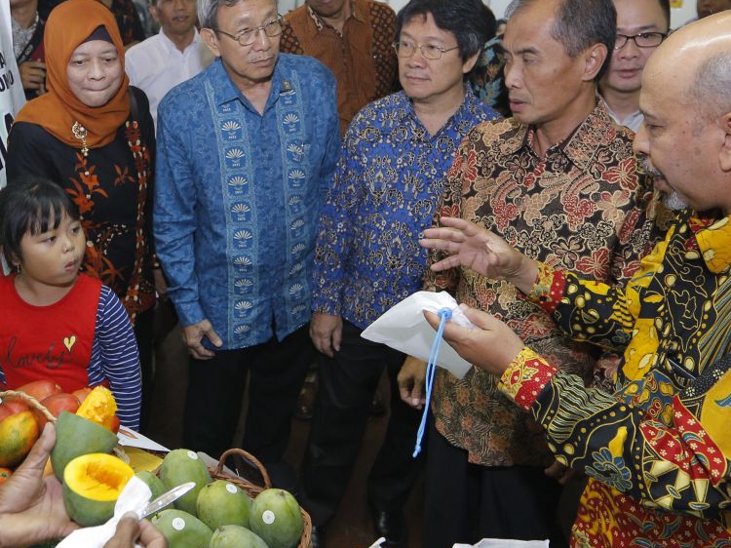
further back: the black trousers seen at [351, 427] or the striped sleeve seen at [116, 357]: black trousers
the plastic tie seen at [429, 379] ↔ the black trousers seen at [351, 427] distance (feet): 2
